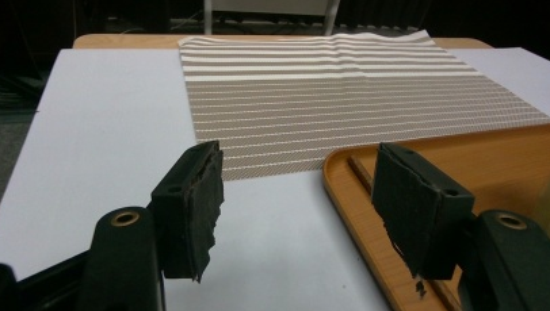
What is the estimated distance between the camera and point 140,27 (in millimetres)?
1626

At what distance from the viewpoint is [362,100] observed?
1.137 ft

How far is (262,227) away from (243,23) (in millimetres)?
1990

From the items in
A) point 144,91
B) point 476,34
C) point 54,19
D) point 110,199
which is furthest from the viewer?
point 476,34

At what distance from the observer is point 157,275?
2.15 inches

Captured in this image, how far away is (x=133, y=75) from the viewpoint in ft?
1.035

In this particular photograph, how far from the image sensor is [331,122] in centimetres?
30.5

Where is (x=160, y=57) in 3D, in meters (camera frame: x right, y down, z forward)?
(-0.139, -0.119, 0.352)

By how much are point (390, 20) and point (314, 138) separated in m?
2.594

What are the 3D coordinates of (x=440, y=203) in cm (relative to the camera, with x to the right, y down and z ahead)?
(4.0, 1.2, 7.1)

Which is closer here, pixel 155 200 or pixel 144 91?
pixel 155 200

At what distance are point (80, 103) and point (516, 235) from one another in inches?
12.46

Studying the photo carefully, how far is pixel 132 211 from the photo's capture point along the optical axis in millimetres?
71

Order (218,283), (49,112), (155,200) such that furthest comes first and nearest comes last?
(49,112) → (218,283) → (155,200)

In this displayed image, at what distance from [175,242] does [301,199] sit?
0.158 m

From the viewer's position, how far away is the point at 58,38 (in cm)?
109.9

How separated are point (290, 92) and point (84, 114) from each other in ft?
0.678

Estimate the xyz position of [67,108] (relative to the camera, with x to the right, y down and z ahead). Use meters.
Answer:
(-0.187, -0.042, 0.259)

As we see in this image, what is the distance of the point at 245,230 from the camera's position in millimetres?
197

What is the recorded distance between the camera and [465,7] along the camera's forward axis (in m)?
1.329

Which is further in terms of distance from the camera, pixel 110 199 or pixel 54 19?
pixel 54 19

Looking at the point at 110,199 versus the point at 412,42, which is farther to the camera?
the point at 412,42

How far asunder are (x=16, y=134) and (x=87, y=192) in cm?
109.7
